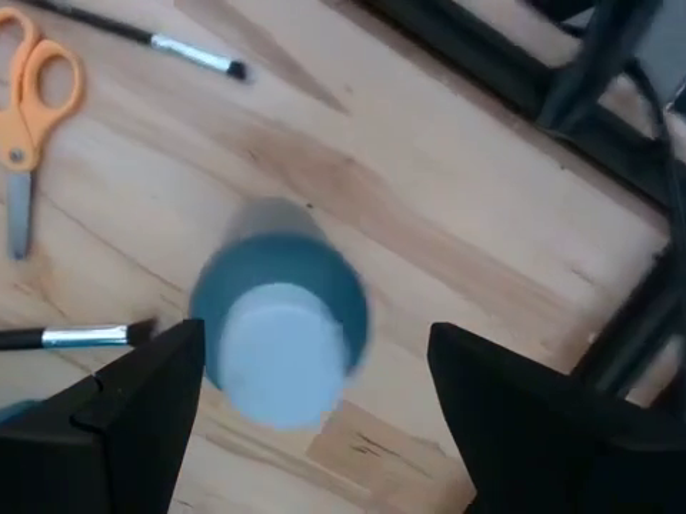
**Would shifting the gripper slightly leftward, as seen by the camera, bring it nearer to the blade?**
yes

**Which answer, right or left, is the true side of the gripper where the blade sits in the camera view?**
left

